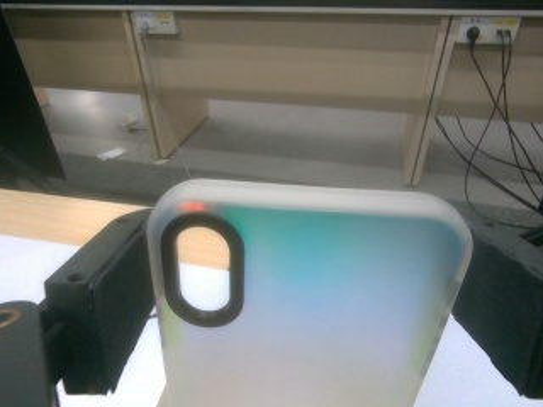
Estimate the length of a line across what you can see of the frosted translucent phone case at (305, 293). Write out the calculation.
Actual size ≈ 6.6 cm
Edge pixels: (156, 293), (455, 293)
Size in pixels = 455 − 156 = 299 px
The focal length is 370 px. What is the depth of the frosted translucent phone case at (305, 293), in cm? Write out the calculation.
Depth = focal length × actual size ÷ size in pixels = 370 × 6.6 ÷ 299 = 8.2 cm
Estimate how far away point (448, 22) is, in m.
1.23
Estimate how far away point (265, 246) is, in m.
0.08
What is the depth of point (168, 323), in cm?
8.6
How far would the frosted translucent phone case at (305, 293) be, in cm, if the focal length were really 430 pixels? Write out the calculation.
Depth = focal length × actual size ÷ size in pixels = 430 × 6.6 ÷ 299 = 9.5 cm
